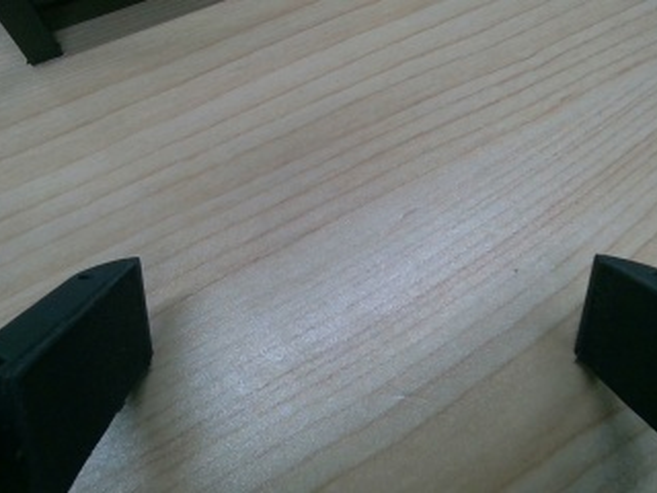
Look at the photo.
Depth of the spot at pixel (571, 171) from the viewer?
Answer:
That's 14.5 cm.
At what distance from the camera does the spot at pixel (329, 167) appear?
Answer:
Approximately 14.3 cm.
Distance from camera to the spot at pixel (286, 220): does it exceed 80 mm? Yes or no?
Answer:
Yes.
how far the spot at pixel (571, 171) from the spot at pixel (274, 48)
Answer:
roughly 11.4 cm
